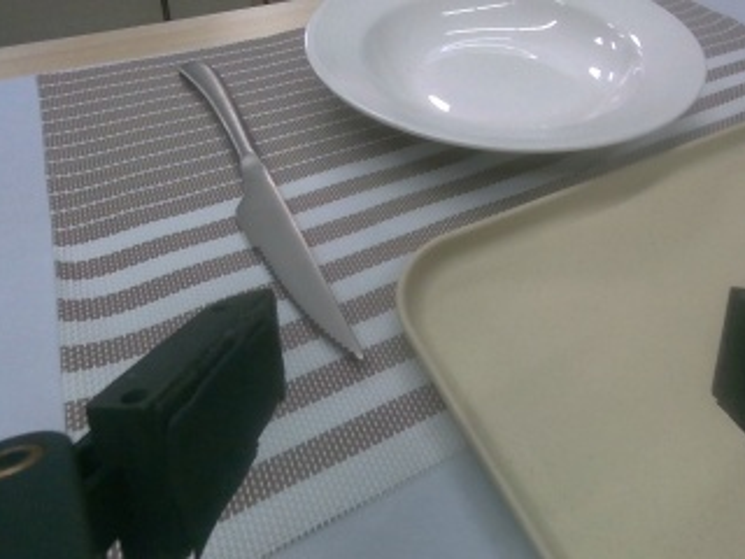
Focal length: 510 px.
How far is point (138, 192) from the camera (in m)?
0.23
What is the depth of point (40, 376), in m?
0.17
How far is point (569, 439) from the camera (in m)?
0.16
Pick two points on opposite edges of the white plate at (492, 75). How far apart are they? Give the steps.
Physical size ≈ 18.9 cm
Opposite edges: (320, 75), (704, 75)
Size in the image = 704 − 320 = 384 px
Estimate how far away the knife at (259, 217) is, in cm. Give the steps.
Physical size ≈ 2.1 cm
Opposite edges: (240, 228), (283, 205)
Size in the image = √((283 − 240)² + (228 − 205)²) = 49 px
Distance = focal length × physical size / size in the image = 510 × 2.1 / 49 = 21.9 cm
